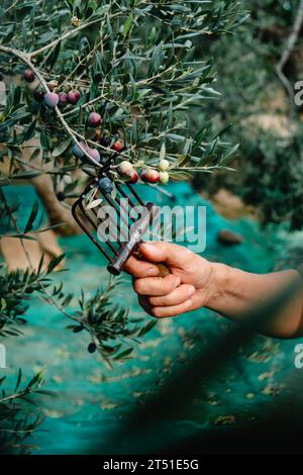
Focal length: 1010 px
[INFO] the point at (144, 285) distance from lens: 1303 millimeters
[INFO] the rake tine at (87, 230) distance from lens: 1231 millimeters
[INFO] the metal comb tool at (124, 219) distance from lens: 1219 millimeters
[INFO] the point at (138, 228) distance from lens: 1239 millimeters
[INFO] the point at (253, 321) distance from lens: 748 millimeters
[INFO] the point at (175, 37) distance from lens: 1379 millimeters
